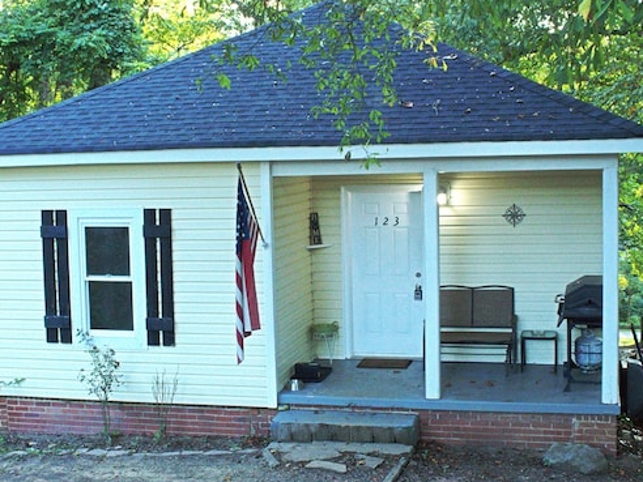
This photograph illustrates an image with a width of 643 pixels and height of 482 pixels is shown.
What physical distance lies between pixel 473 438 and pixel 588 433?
1089 mm

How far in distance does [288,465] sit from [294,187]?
333cm

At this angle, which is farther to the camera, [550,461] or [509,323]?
[509,323]

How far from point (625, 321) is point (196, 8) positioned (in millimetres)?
13592

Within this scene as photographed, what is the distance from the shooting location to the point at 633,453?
8819mm

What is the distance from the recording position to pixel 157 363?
9.46 m

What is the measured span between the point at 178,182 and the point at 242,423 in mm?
2602

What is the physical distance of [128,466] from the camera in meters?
8.52

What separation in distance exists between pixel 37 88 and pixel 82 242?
10116 millimetres

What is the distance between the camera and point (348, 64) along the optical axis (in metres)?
10.1

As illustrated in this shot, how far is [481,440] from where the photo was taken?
8.92 metres

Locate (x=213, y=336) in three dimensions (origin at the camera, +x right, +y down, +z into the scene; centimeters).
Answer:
(-112, 99, 930)

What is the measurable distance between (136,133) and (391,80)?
8.90 feet

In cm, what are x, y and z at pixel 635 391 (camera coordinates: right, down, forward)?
(341, 163, 985)

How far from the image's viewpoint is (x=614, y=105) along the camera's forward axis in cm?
1288

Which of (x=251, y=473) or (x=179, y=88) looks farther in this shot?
(x=179, y=88)

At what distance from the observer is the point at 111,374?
31.1ft

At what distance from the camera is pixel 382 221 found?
10.8 meters

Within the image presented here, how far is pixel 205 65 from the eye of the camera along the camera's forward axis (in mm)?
10744

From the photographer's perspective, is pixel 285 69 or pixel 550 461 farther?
pixel 285 69

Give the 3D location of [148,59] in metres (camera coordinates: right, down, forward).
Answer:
(-3.51, -3.68, 18.10)
